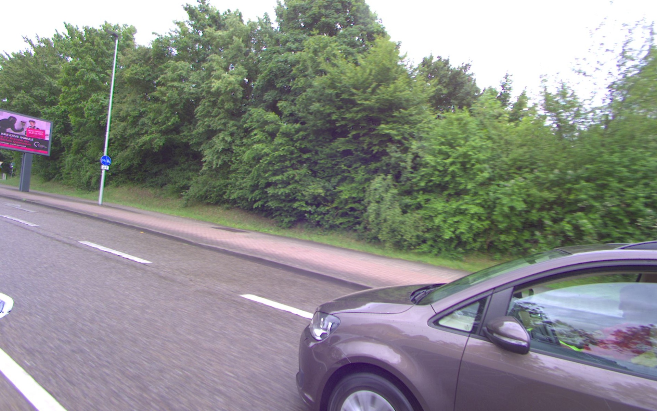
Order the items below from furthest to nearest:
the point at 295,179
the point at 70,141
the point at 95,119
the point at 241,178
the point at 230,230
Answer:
the point at 70,141 > the point at 95,119 > the point at 241,178 > the point at 295,179 > the point at 230,230

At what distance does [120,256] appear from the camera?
7752 mm

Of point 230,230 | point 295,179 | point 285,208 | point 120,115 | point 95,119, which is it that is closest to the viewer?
point 230,230

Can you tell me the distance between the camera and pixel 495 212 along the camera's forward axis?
40.0 feet

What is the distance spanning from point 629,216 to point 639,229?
44 centimetres

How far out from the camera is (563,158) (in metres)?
12.6

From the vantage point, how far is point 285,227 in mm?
18310

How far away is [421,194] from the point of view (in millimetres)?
14218

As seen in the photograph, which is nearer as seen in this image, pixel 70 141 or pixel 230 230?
pixel 230 230

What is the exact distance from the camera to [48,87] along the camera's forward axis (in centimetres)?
3335

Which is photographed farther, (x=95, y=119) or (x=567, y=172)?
(x=95, y=119)

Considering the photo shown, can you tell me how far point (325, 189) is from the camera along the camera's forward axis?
16818mm

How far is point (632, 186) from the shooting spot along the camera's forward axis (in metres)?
10.7

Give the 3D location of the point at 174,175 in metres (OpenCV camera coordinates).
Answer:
(-10.95, -2.68, 23.81)

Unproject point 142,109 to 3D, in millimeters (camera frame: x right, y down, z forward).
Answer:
(-12960, -6998, 23319)

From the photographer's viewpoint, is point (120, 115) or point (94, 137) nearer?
point (120, 115)

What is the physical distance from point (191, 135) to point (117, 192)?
11.2 m

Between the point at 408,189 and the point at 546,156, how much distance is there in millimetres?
5314

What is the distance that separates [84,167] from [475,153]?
33.9 m

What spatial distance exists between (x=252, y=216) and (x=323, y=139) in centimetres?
669

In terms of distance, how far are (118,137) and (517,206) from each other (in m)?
24.4

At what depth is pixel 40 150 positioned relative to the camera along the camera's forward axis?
27.4m

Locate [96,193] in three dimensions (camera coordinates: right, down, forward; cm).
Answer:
(-2083, -184, 3014)
